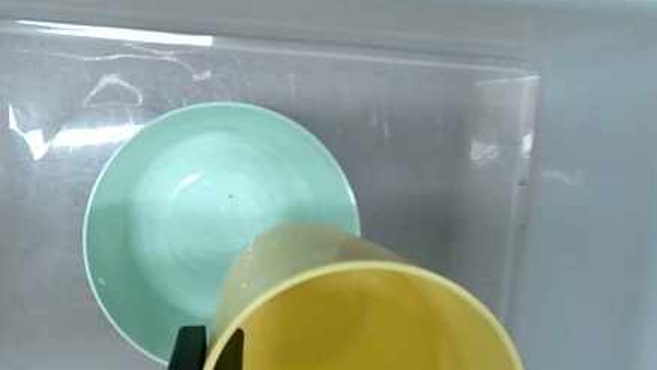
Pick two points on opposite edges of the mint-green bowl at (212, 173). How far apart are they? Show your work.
Physical span ≈ 12.1 cm
Edges: (92, 286), (314, 137)
Span in the image = √((314 − 92)² + (286 − 137)²) = 267 px
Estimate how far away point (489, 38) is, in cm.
25.4
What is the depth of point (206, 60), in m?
0.293
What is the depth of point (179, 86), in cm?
29.4
